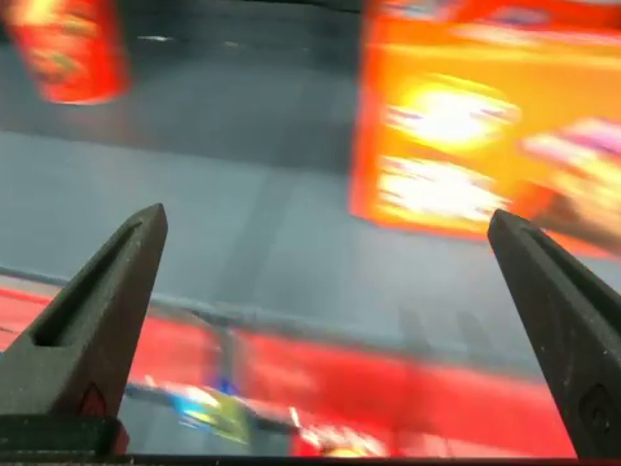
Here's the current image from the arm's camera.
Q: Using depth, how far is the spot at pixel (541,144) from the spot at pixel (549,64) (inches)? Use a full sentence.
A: Going straight from the spot at pixel (541,144) to the spot at pixel (549,64) covers 1.4 inches.
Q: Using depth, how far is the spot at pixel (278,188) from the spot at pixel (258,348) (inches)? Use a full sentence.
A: Going straight from the spot at pixel (278,188) to the spot at pixel (258,348) covers 4.3 inches.
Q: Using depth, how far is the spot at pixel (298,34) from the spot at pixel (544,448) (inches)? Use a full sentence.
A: Going straight from the spot at pixel (298,34) to the spot at pixel (544,448) covers 14.6 inches.
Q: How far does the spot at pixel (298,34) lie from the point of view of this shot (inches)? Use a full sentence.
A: The picture puts the spot at pixel (298,34) at a depth of 15.6 inches.
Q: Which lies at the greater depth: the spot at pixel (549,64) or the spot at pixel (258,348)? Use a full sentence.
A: Out of the spot at pixel (549,64) and the spot at pixel (258,348), the one further from the camera is the spot at pixel (258,348).
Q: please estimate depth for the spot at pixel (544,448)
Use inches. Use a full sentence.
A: The z-distance from the camera to the spot at pixel (544,448) is 7.3 inches.
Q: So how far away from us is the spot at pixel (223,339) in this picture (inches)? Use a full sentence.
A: Relative to the camera, the spot at pixel (223,339) sits at a depth of 8.2 inches.
